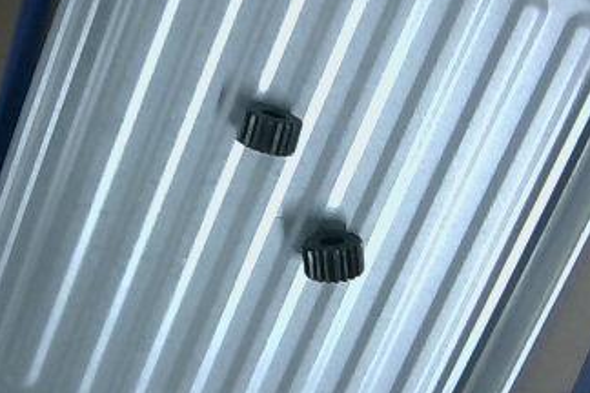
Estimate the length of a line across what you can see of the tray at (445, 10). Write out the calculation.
Real span ≈ 20.2 cm
Opposite edges: (29, 89), (561, 291)
Span in the image = sqrt((561 - 29)^2 + (291 - 89)^2) = 569 px
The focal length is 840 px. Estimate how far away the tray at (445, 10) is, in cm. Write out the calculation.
Depth = focal length * real span / span in the image = 840 * 20.2 / 569 = 29.8 cm
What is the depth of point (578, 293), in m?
0.315
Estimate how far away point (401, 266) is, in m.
0.311
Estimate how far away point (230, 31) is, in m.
0.293
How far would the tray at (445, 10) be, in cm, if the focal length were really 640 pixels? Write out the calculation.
Depth = focal length * real span / span in the image = 640 * 20.2 / 569 = 22.7 cm
